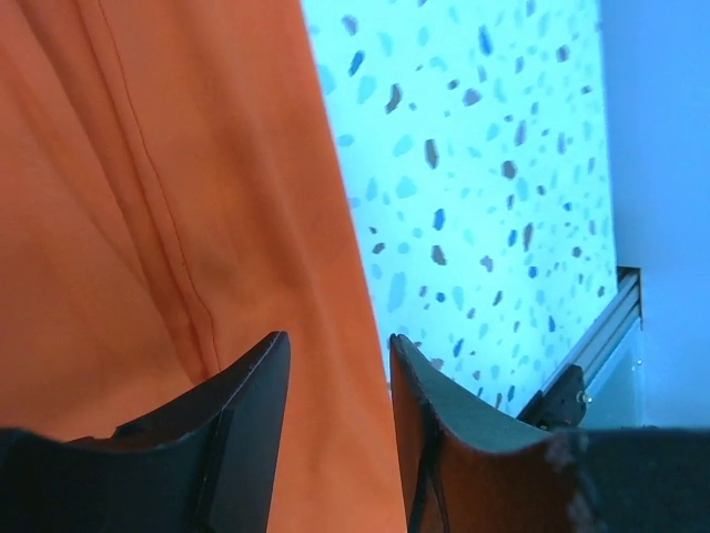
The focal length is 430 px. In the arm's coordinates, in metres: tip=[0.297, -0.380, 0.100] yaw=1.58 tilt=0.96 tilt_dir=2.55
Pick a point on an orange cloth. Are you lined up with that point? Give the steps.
Orange cloth: pixel (175, 228)
Spot straight below the gripper: (240, 307)
Error right in the picture ≈ -0.030 m
Error up in the picture ≈ 0.038 m
Picture right, in the arm's axes = (cos(yaw), sin(yaw)) = (cos(1.58), sin(1.58)) = (-0.009, 1.000)
Picture up, in the arm's axes = (-sin(yaw), cos(yaw)) = (-1.000, -0.009)
Move = error right * picture right + error up * picture up = -0.030 * (-0.009, 1.000) + 0.038 * (-1.000, -0.009) = (-0.038, -0.030) m
Target = tip + move = (0.297, -0.380) + (-0.038, -0.030) = (0.259, -0.410) m
Distance to move = sqrt((-0.038)^2 + (-0.030)^2) = 0.048 m
Lined up (within 0.02 m)? 0.048 >= 0.02, so no
